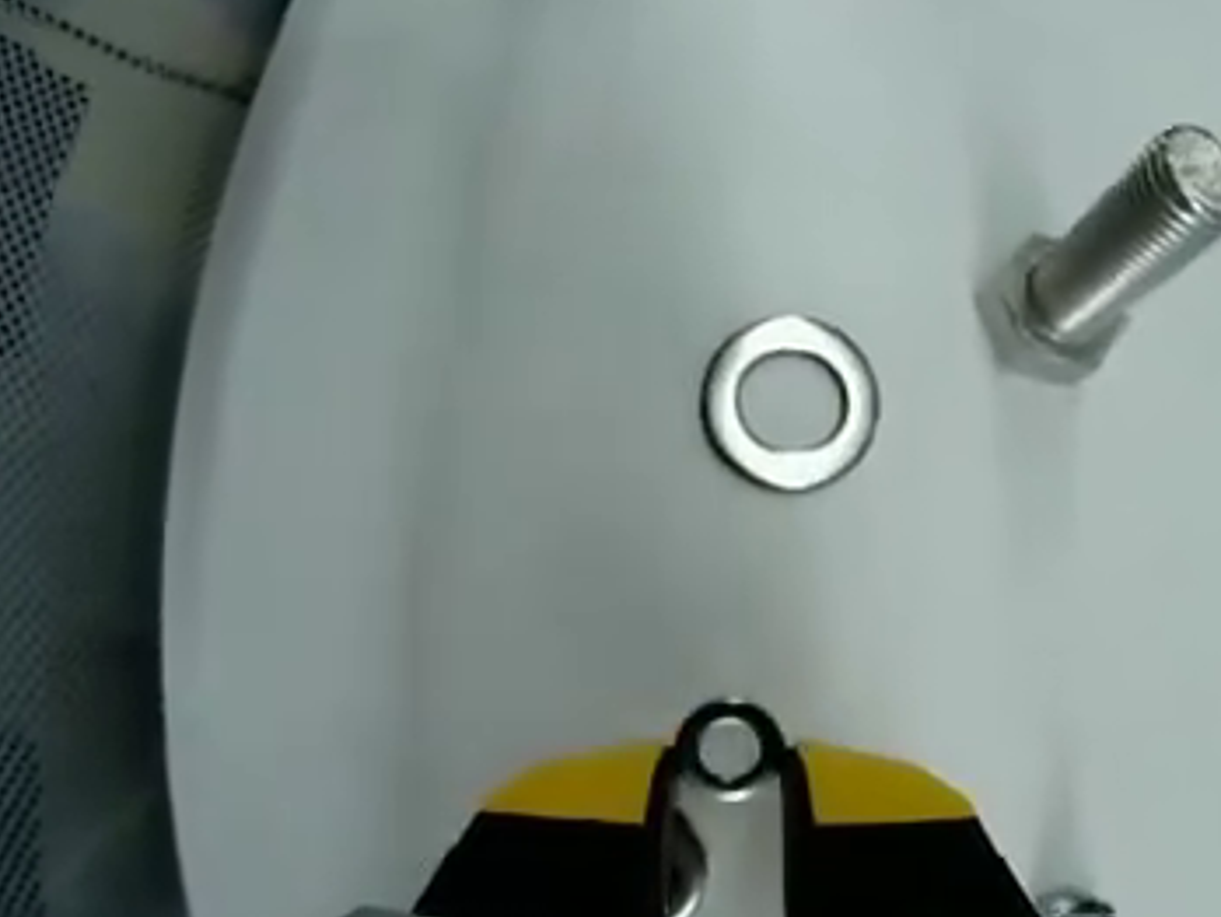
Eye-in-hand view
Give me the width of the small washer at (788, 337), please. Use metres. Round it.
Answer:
0.04 meters
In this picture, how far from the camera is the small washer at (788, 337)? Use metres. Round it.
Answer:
Maybe 0.15 meters.
